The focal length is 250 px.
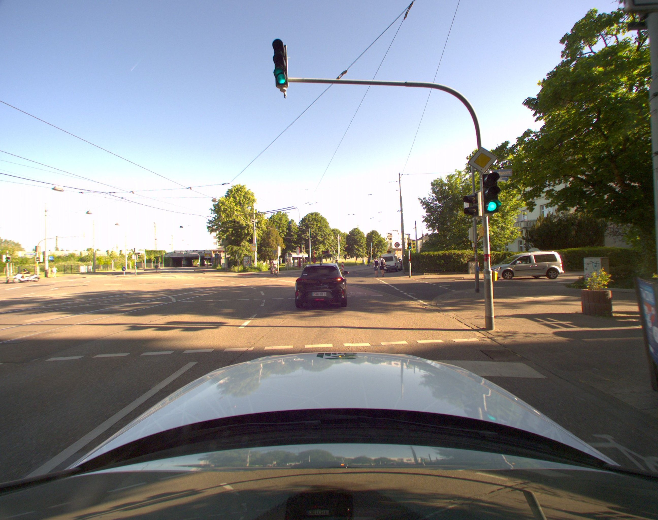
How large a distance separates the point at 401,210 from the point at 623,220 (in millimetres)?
17727

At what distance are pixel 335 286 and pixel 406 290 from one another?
549 centimetres

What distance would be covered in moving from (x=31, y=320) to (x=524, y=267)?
23.3 m

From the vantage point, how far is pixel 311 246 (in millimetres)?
60773

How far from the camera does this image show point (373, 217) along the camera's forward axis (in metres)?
27.4

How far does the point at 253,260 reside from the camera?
48603 mm

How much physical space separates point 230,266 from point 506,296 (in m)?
44.4

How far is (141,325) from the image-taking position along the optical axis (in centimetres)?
606

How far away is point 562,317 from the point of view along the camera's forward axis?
5.80 meters

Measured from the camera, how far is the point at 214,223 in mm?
41834

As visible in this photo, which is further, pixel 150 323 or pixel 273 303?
pixel 273 303

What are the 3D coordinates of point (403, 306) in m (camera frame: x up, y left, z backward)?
(-1.52, -2.22, -7.87)

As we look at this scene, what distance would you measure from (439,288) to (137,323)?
1206 cm

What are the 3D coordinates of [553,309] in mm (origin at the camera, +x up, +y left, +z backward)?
(-1353, -5950, -6671)

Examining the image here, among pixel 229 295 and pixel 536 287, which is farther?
pixel 536 287

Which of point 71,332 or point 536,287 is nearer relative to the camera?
point 71,332

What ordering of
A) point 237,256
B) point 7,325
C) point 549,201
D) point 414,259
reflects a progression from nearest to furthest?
point 7,325 < point 549,201 < point 414,259 < point 237,256

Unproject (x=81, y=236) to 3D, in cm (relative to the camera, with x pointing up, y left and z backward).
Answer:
(287, 3291, -3208)

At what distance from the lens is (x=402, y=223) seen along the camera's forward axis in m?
26.3

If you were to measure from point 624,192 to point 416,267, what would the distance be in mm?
14127

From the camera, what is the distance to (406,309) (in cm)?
733

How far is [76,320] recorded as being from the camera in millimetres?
6767

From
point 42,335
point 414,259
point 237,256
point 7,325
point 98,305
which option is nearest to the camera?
point 42,335
